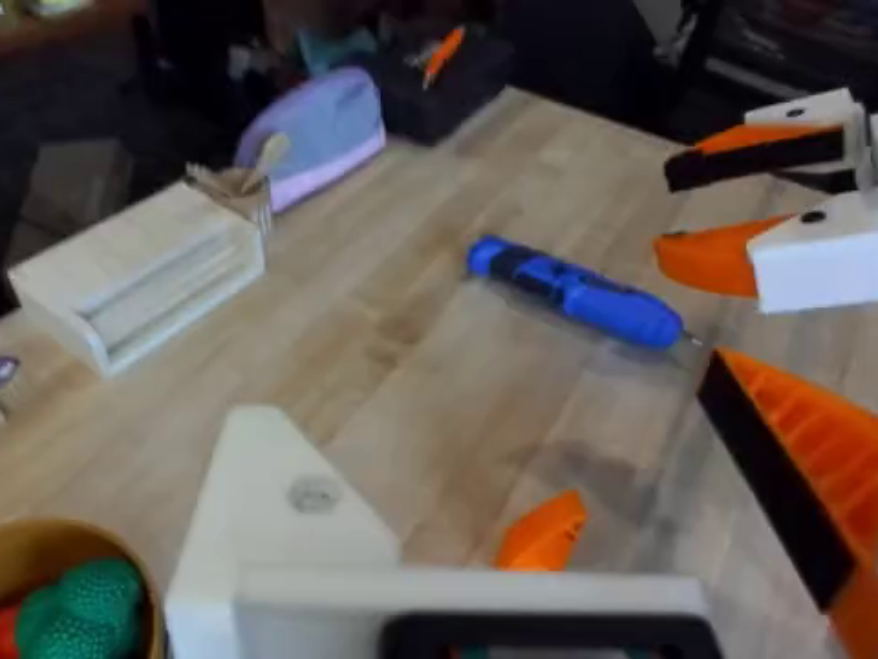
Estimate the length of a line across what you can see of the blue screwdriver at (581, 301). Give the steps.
True size ~ 4.5 cm
Edge pixels: (574, 319), (593, 273)
Size in pixels = sqrt((593 - 574)**2 + (319 - 273)**2) = 50 px
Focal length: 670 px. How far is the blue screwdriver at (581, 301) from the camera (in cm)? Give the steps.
Depth = focal length * true size / size in pixels = 670 * 4.5 / 50 = 60.3 cm
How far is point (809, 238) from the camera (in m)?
0.279
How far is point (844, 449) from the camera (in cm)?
13.8
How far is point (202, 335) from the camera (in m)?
0.593
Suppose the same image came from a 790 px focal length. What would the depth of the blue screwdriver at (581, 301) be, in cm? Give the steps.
Depth = focal length * true size / size in pixels = 790 * 4.5 / 50 = 71.1 cm
